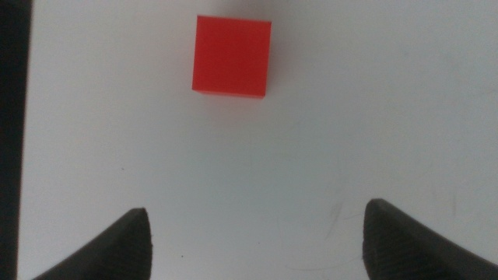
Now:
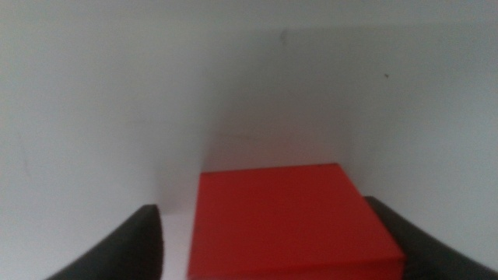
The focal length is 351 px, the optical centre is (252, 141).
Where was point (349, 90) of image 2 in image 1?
[271, 16]
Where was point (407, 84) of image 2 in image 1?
[297, 17]
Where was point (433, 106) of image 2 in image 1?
[309, 29]
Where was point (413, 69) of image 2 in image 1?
[299, 10]
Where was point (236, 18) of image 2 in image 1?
out of view
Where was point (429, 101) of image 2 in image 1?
[307, 26]
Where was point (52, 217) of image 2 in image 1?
[136, 55]
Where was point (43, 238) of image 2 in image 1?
[129, 65]
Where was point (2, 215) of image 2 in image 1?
[115, 51]
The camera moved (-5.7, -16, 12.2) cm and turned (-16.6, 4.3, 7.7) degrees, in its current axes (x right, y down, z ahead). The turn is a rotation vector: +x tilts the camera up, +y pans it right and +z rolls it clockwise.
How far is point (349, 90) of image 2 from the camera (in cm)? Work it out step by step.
In image 1: (271, 16)
Lens distortion: small
With the camera's turn undone = (271, 16) rotated by (16.6, -4.3, -7.7) degrees = (218, -116)
Parallax in y = -116 − 90 = -206 px
Pixels from centre = -116 − 141 = -257 px
Depth = (focal length × move down − pixels from centre × move ahead) ÷ parallax = (351 × (-16) − (-257) × 12.2) ÷ (-206) = (-5616 − (-3135.4)) ÷ (-206) = -2480.6 ÷ (-206) = 12.0 cm
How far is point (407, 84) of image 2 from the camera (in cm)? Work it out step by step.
In image 1: (297, 17)
Lens distortion: small
With the camera's turn undone = (297, 17) rotated by (16.6, -4.3, -7.7) degrees = (248, -117)
Parallax in y = -117 − 84 = -201 px
Pixels from centre = -117 − 141 = -258 px
Depth = (focal length × move down − pixels from centre × move ahead) ÷ parallax = (351 × (-16) − (-258) × 12.2) ÷ (-201) = (-5616 − (-3147.6)) ÷ (-201) = -2468.4 ÷ (-201) = 12.3 cm
